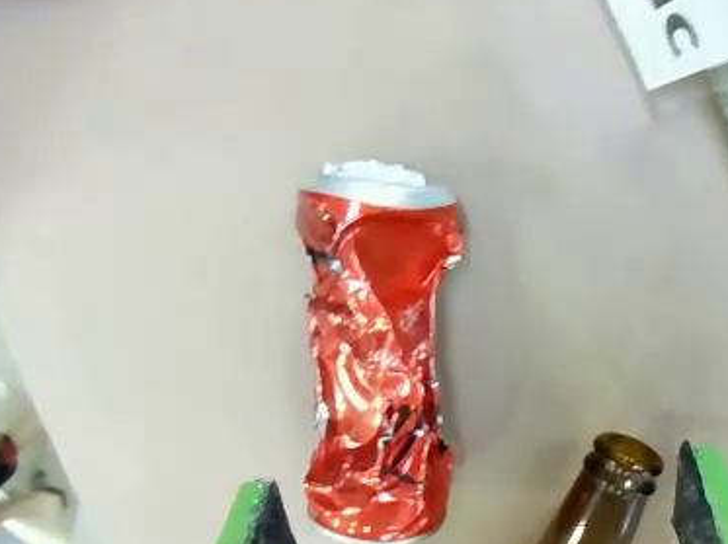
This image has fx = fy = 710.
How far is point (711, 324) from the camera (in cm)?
24.6
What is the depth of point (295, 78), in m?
0.254
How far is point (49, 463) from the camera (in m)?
1.372
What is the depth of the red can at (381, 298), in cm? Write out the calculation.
Physical span ≈ 12.6 cm
Endpoints: (381, 164), (381, 543)
Apparent span = 543 − 164 = 379 px
Distance = focal length × physical span ÷ apparent span = 710 × 12.6 ÷ 379 = 23.6 cm
